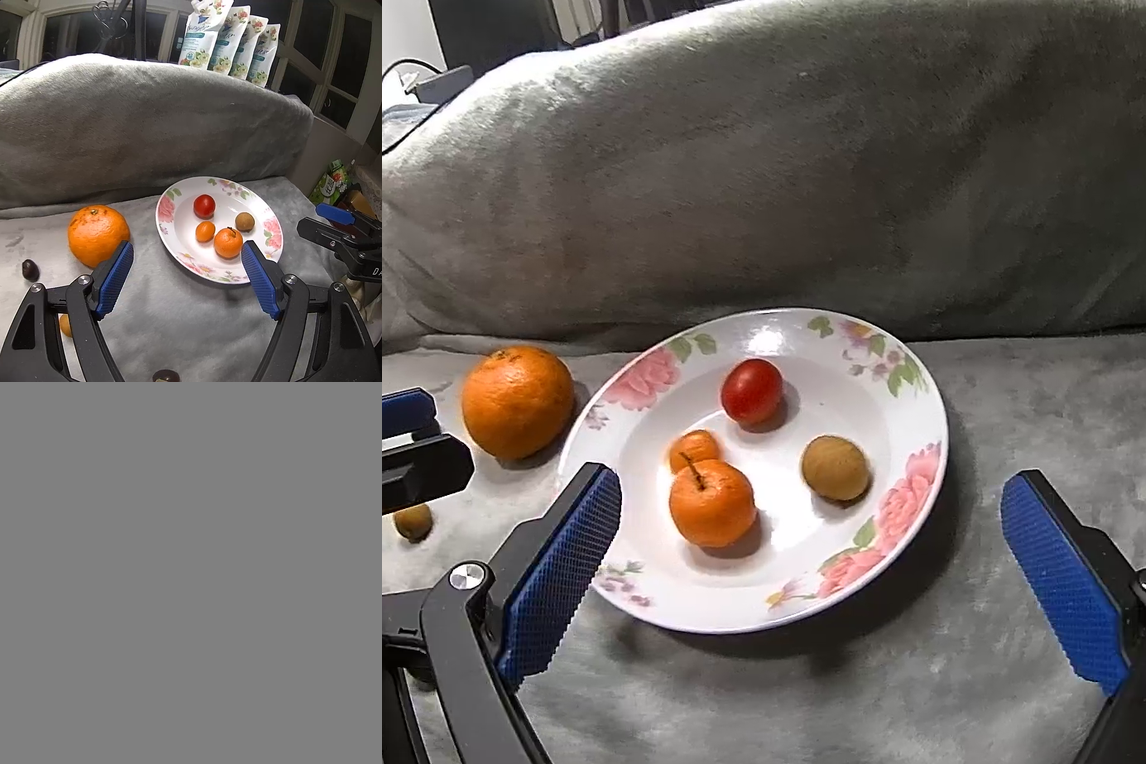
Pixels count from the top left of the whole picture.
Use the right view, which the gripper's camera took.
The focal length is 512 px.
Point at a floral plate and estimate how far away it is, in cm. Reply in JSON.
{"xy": [913, 390], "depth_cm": 22.4}
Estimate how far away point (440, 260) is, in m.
0.313
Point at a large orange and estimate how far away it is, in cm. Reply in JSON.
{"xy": [517, 399], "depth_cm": 24.6}
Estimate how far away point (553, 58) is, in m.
0.240
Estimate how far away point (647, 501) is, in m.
0.224
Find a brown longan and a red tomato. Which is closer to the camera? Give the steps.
Brown longan: at (835, 469), depth ≈ 20.3 cm
Red tomato: at (752, 392), depth ≈ 24.5 cm
Comparison: 20.3 < 24.5
Closer: brown longan
